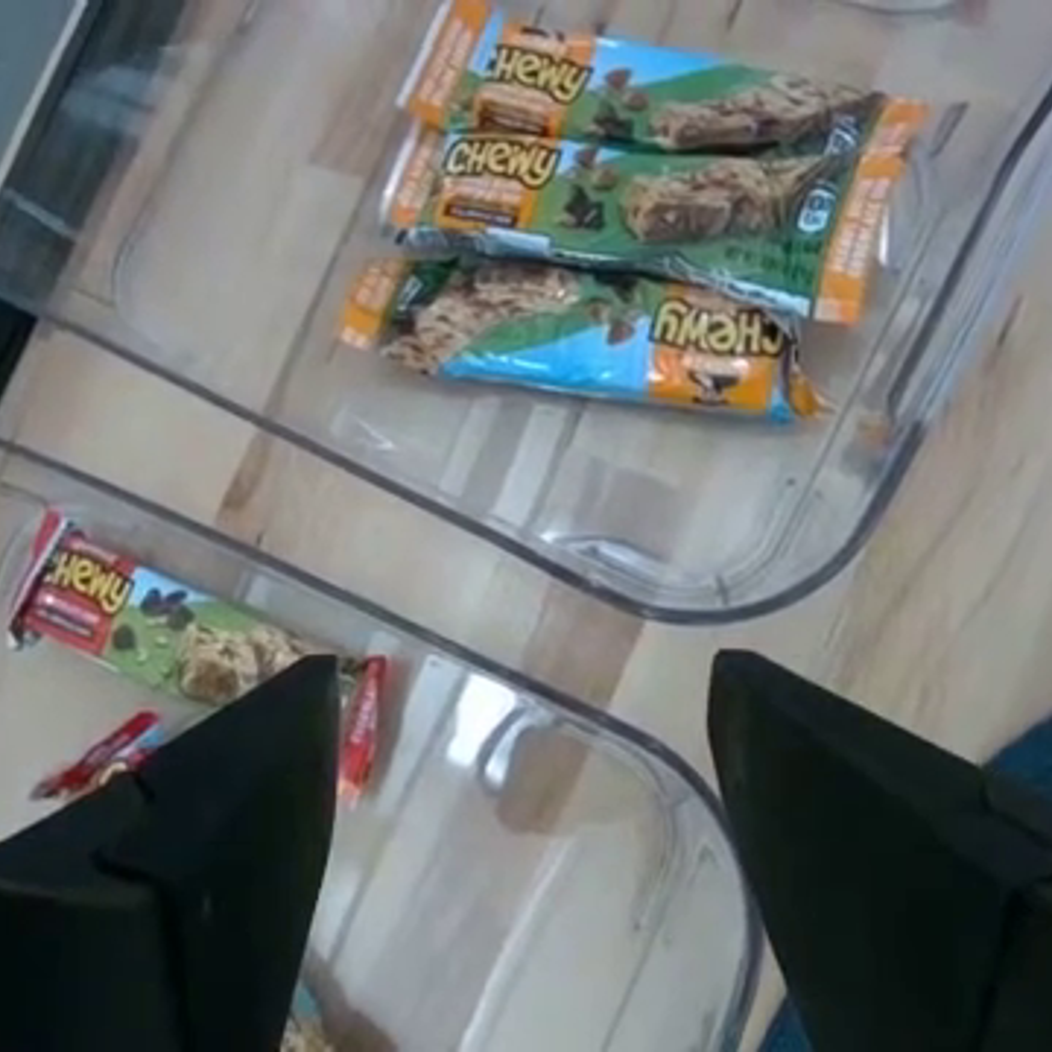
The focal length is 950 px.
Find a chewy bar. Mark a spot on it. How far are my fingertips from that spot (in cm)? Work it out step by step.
Where the fingertips would meet: at (532, 701), depth ≈ 11.0 cm
Chewy bar: at (591, 334), depth ≈ 25.0 cm
Forward = object depth − fingertip depth = 25.0 − 11.0 = 14.0 cm
Right of the fingertips ≈ 2.9 cm
Down from the fingertips ≈ -7.2 cm
Distance = √(forward² + right² + down²) = √(14.0² + 2.9² + (-7.2)²) = 16.0 cm
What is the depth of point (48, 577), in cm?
28.4
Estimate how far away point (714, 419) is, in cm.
25.8
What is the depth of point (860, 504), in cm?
24.6
